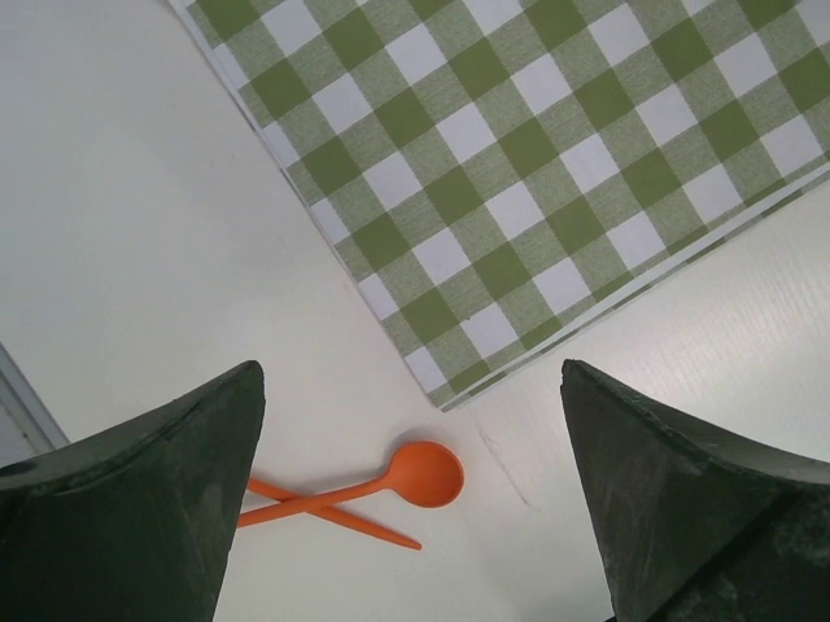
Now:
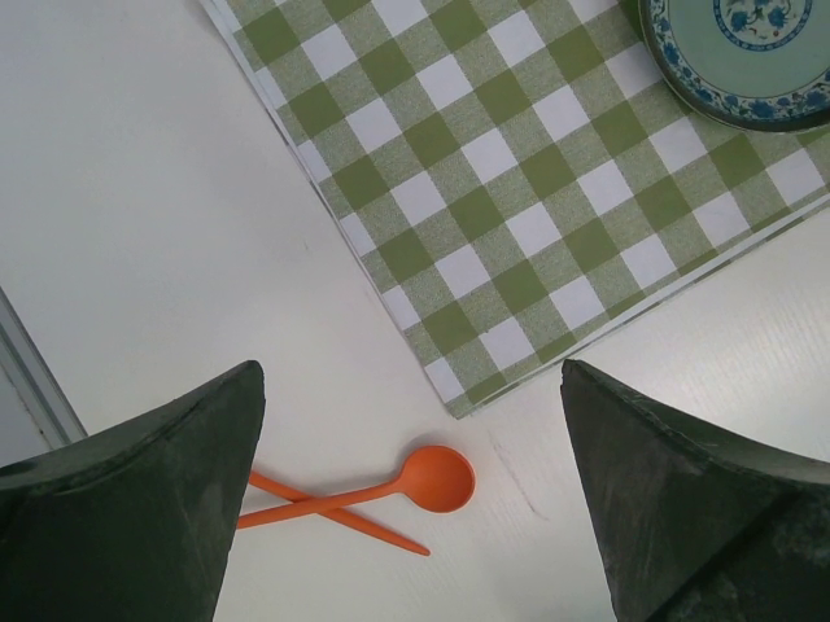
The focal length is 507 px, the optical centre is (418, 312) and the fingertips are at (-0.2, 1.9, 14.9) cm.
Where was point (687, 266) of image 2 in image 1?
[677, 244]
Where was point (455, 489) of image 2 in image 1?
[445, 483]
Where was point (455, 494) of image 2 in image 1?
[445, 488]
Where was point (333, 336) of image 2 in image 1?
[311, 329]
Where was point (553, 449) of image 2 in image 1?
[542, 438]
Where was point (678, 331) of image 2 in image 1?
[669, 313]
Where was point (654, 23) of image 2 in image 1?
out of view
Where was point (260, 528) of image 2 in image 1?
[249, 528]
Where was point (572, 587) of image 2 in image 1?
[566, 576]
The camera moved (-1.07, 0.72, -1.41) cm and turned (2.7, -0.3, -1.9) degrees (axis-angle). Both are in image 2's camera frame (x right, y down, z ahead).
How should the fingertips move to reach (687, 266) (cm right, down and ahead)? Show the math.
Same point in image 1: (677, 244)
Lens distortion: small
Without the rotation = (677, 244) rotated by (-2.7, 0.3, 1.9) degrees = (681, 277)
Parallax in y = 277 - 266 = 11 px
Pixels from centre = 277 - 312 = -35 px
Depth = (focal length * move down - pixels from centre * move ahead) / parallax = (507 * 0.72 - (-35) * (-1.41)) / 11 = (365.04 - 49.35) / 11 = 315.69 / 11 = 28.7 cm
Right of the camera ~ 15.4 cm
Down from the camera ~ -2.6 cm
From the fingertips = (right, down, depth) - fingertips = (15.4, -2.6, 28.7) - (-0.2, 1.9, 14.9) = (15.6, -4.5, 13.8) cm
Between the fingers? no
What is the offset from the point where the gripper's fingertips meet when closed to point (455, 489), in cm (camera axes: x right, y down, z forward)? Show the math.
Same point in image 1: (445, 483)
Lens distortion: small
Without the rotation = (445, 483) rotated by (-2.7, 0.3, 1.9) degrees = (442, 511)
Parallax in y = 511 - 489 = 22 px
Pixels from centre = 511 - 312 = 199 px
Depth = (focal length * move down - pixels from centre * move ahead) / parallax = (507 * 0.72 - 199 * (-1.41)) / 22 = (365.04 - (-280.59)) / 22 = 645.63 / 22 = 29.3 cm
Right of the camera = (x - centre x) * depth / focal length = (455 - 418) * 29.3 / 507 = 2.1 cm
Down from the camera = (y - centre y) * depth / focal length = (489 - 312) * 29.3 / 507 = 10.2 cm
From the fingertips = (right, down, depth) - fingertips = (2.1, 10.2, 29.3) - (-0.2, 1.9, 14.9) = (2.3, 8.3, 14.4) cm
Between the fingers? no
